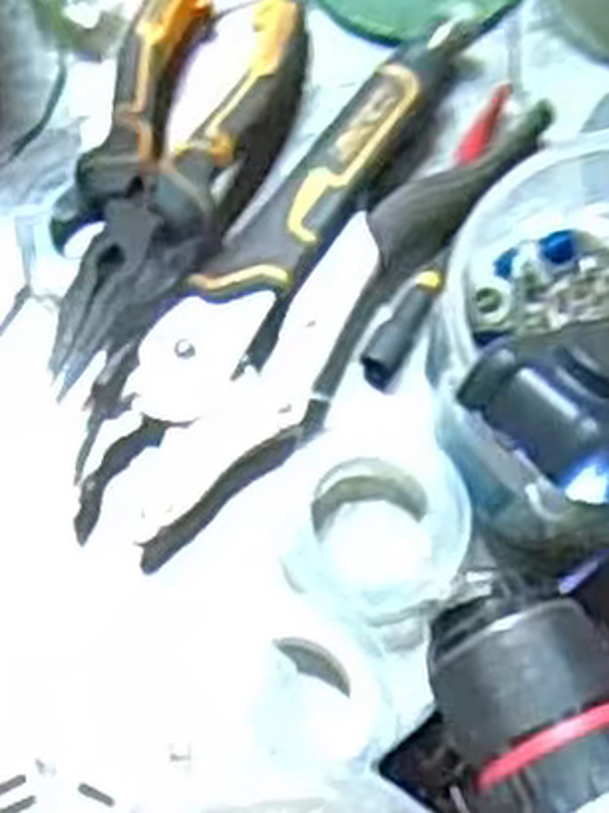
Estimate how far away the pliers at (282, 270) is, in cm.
52.4
